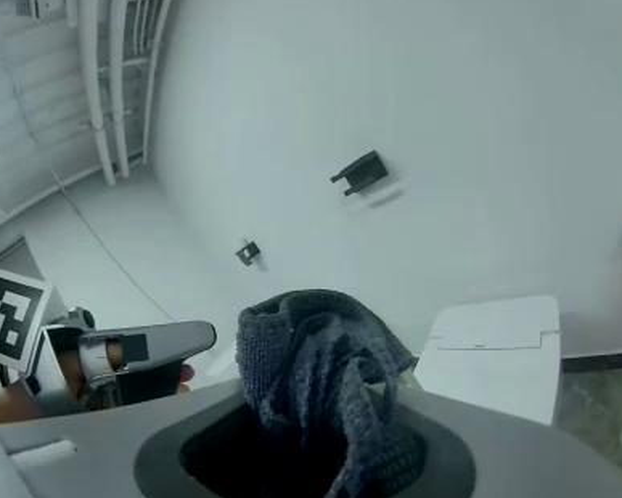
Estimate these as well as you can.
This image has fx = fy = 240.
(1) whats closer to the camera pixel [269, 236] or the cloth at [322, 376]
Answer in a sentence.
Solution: Of pixel [269, 236] and the cloth at [322, 376], nearest the camera position is the cloth at [322, 376].
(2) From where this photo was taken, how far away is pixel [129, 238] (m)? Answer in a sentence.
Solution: The range from the camera to pixel [129, 238] is 2.167 m.
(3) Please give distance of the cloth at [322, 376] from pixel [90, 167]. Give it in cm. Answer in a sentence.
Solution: Measured in 3D, the distance from the cloth at [322, 376] to pixel [90, 167] is 305.8 cm.
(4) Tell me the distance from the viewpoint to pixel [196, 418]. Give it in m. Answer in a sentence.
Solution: The camera sees pixel [196, 418] at a depth of 0.060 m.
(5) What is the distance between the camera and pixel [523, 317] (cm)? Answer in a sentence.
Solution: Measured from the camera, pixel [523, 317] is 54.7 cm away.
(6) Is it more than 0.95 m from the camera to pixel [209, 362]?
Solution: Yes.
